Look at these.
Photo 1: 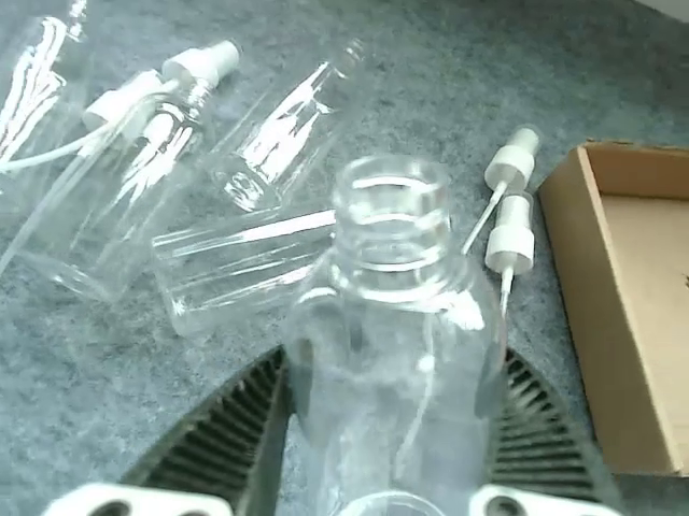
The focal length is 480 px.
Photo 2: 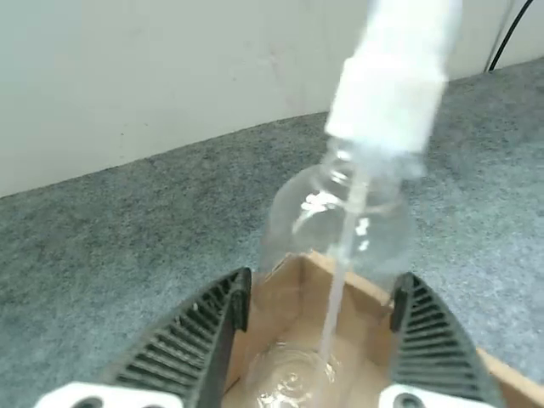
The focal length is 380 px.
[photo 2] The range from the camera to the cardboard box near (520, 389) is 11 centimetres.
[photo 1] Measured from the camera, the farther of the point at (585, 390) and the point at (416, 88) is the point at (416, 88).
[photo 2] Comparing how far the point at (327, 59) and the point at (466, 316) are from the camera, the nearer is the point at (466, 316).
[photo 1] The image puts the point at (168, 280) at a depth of 22 centimetres.
